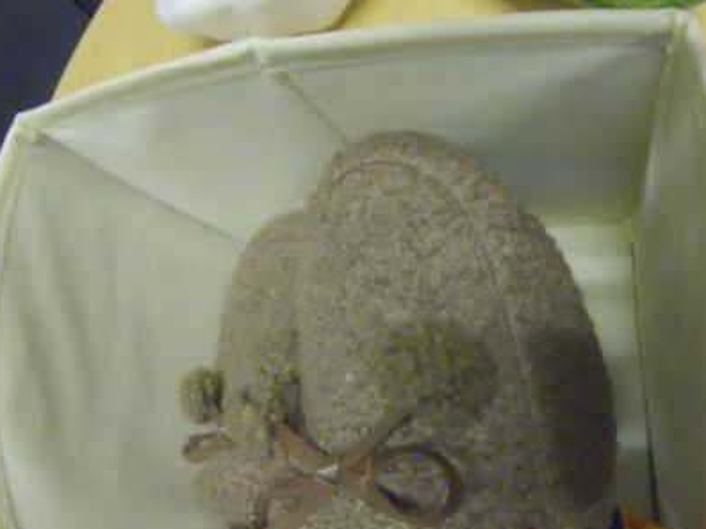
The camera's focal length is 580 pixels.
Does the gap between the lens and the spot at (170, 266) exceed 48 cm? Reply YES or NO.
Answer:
NO.
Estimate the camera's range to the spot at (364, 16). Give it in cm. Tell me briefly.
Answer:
From the viewpoint of this photo, the spot at (364, 16) is 34.5 cm away.
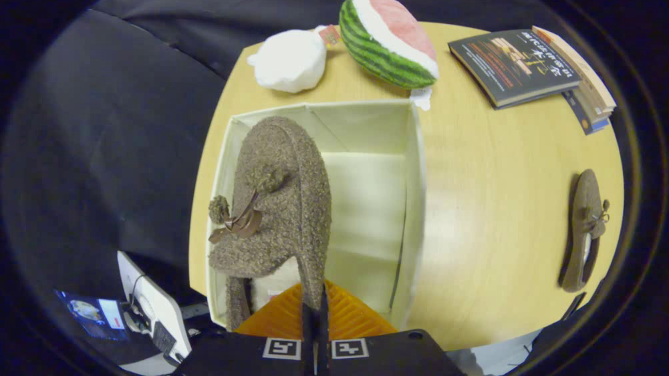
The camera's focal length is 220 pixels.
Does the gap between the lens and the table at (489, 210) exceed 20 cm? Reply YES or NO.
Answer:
YES.
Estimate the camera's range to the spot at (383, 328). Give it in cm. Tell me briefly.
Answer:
From the viewpoint of this photo, the spot at (383, 328) is 7.9 cm away.
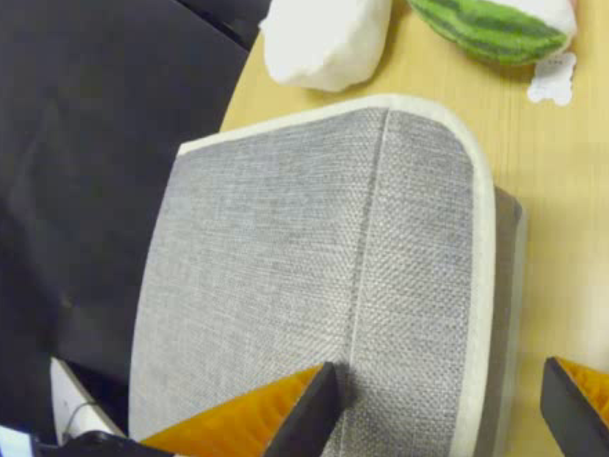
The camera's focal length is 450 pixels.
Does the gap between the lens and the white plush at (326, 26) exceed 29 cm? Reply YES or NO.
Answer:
YES.
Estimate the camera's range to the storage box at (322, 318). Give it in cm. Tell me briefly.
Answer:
From the viewpoint of this photo, the storage box at (322, 318) is 16.8 cm away.
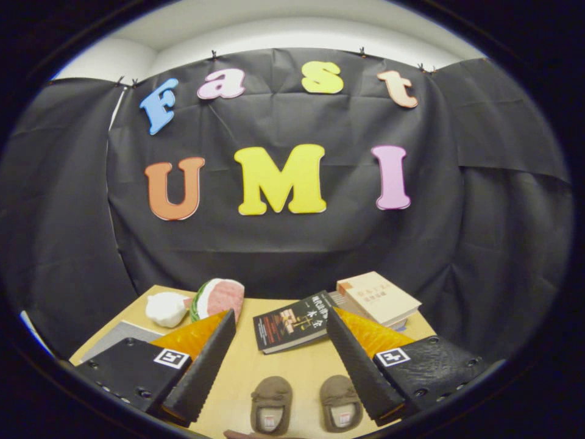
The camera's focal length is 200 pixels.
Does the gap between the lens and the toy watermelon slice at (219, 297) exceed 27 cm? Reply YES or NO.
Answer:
YES.
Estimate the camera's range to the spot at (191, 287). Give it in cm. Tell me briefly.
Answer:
From the viewpoint of this photo, the spot at (191, 287) is 82.2 cm away.
